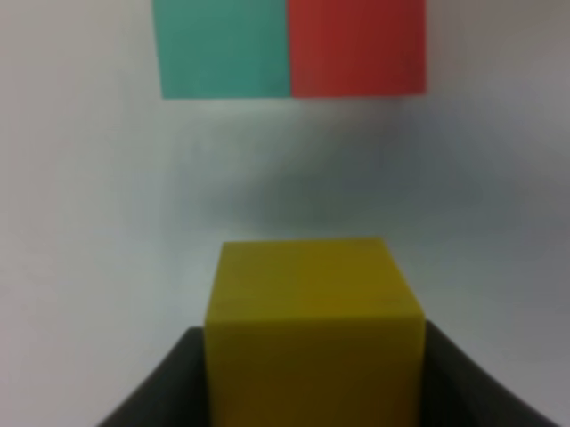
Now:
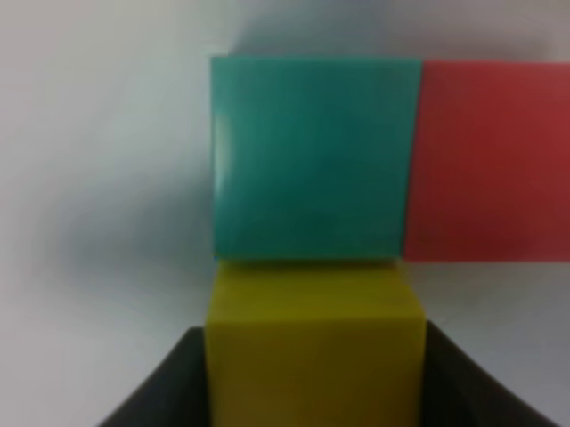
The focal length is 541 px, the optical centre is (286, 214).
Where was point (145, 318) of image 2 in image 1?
[134, 189]
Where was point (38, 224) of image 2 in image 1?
[58, 118]
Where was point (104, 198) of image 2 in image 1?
[103, 98]
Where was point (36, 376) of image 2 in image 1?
[57, 235]
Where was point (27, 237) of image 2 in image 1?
[50, 128]
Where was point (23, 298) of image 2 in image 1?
[48, 174]
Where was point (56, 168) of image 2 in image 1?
[70, 76]
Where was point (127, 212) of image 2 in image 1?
[119, 107]
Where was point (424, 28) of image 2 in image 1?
out of view
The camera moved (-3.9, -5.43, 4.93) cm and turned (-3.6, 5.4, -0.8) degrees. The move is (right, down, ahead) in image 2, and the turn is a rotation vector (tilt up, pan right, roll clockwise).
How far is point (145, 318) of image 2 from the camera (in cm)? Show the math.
Same point in image 1: (134, 189)
Lens distortion: small
With the camera's turn undone = (134, 189) rotated by (3.6, -5.4, 0.8) degrees = (77, 151)
Disparity in y = 151 - 318 = -167 px
Pixels from centre = 151 - 214 = -63 px
Depth = (focal length * move down - pixels from centre * move ahead) / disparity = (541 * (-5.43) - (-63) * 4.93) / (-167) = (-2937.63 - (-310.59)) / (-167) = -2627.04 / (-167) = 15.7 cm
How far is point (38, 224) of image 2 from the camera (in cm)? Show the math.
Same point in image 1: (58, 118)
Lens distortion: small
With the camera's turn undone = (58, 118) rotated by (3.6, -5.4, 0.8) degrees = (-7, 73)
Disparity in y = 73 - 224 = -151 px
Pixels from centre = 73 - 214 = -141 px
Depth = (focal length * move down - pixels from centre * move ahead) / disparity = (541 * (-5.43) - (-141) * 4.93) / (-151) = (-2937.63 - (-695.13)) / (-151) = -2242.5 / (-151) = 14.9 cm
